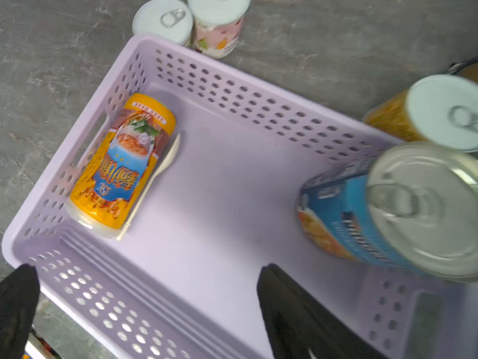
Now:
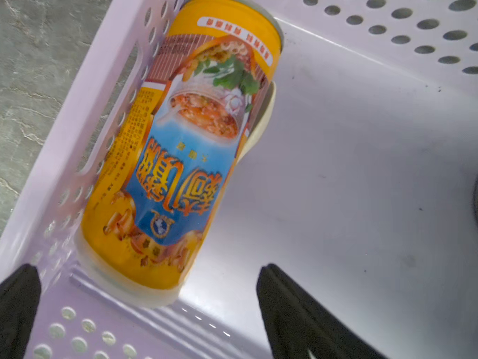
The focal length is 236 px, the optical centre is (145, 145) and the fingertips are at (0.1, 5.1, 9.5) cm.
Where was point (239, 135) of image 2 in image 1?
[148, 154]
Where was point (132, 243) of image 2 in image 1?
[91, 198]
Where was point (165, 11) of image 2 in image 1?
[122, 98]
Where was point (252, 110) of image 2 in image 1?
[156, 144]
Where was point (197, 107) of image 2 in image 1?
[126, 139]
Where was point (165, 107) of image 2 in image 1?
[114, 139]
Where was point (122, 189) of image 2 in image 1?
[91, 177]
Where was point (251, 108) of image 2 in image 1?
[155, 142]
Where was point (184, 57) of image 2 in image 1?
[125, 118]
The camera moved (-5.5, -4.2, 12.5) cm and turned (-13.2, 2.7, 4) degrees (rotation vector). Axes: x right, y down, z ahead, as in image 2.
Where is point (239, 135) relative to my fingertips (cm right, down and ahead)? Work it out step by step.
In image 1: (148, 154)
Lens distortion: small
Corrected for the turn = (148, 154) rotated by (13.2, -2.7, -4) degrees = (135, 99)
Disparity in x = 135 − 239 = -104 px
Pixels from centre = 135 − 145 = -10 px
Depth = (focal length × move right − pixels from centre × move ahead) / disparity = (236 × (-5.5) − (-10) × 12.5) / (-104) = (-1298 − (-125)) / (-104) = -1173 / (-104) = 11.3 cm
Right of the camera = (x − centre x) × depth / focal length = (239 − 145) × 11.3 / 236 = 4.5 cm
Down from the camera = (y − centre y) × depth / focal length = (135 − 145) × 11.3 / 236 = -0.5 cm
From the fingertips = (right, down, depth) − fingertips = (4.5, -0.5, 11.3) − (0.1, 5.1, 9.5) = (4.4, -5.6, 1.8) cm
Between the fingers? no
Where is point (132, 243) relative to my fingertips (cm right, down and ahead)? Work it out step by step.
In image 1: (91, 198)
Lens distortion: small
Corrected for the turn = (91, 198) rotated by (13.2, -2.7, -4) degrees = (83, 147)
Disparity in y = 147 − 243 = -96 px
Pixels from centre = 147 − 145 = 2 px
Depth = (focal length × move down − pixels from centre × move ahead) / disparity = (236 × (-4.2) − 2 × 12.5) / (-96) = (-991.2 − 25) / (-96) = -1016.2 / (-96) = 10.6 cm
Right of the camera ≈ -0.6 cm
Down from the camera ≈ 4.1 cm
From the fingertips = (right, down, depth) − fingertips = (-0.6, 4.1, 10.6) − (0.1, 5.1, 9.5) = (-0.7, -1.0, 1.1) cm
Between the fingers? maybe
